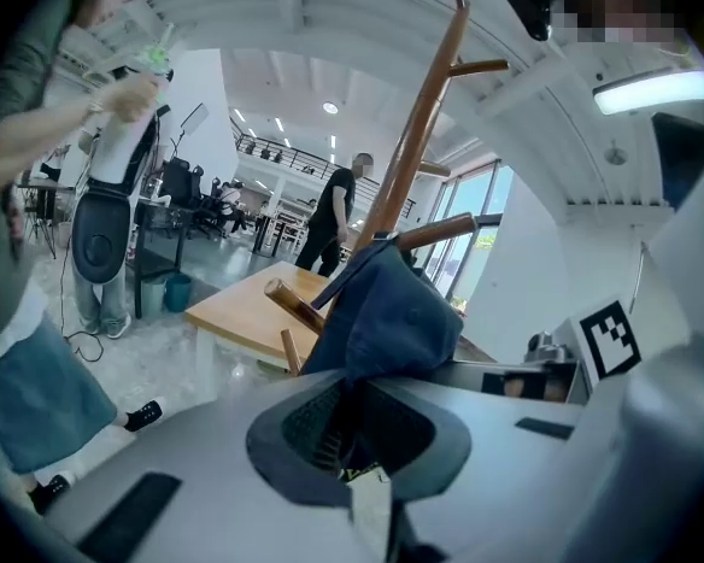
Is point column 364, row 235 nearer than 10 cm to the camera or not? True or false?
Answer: False.
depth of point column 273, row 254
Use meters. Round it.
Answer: The z-distance from the camera to point column 273, row 254 is 3.48 m.
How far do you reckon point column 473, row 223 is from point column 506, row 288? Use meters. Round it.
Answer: distance from point column 473, row 223 to point column 506, row 288 is roughly 3.40 m
